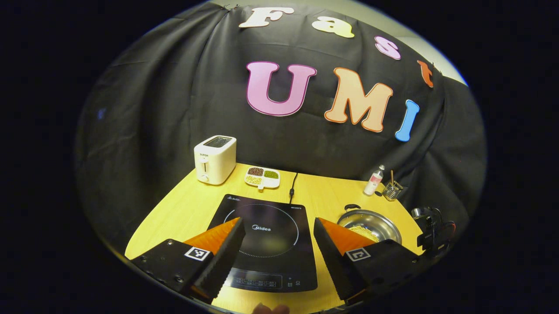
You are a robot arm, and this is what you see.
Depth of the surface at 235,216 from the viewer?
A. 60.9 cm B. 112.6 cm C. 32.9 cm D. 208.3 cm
C. 32.9 cm
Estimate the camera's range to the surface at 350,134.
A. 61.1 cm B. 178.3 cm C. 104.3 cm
A. 61.1 cm
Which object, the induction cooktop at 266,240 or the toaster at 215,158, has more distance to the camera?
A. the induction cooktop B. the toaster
B. the toaster
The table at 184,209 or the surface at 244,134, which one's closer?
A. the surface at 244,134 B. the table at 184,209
B. the table at 184,209
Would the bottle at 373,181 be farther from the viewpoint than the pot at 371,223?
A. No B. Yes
B. Yes
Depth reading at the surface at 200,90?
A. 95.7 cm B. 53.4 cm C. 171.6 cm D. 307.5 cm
B. 53.4 cm
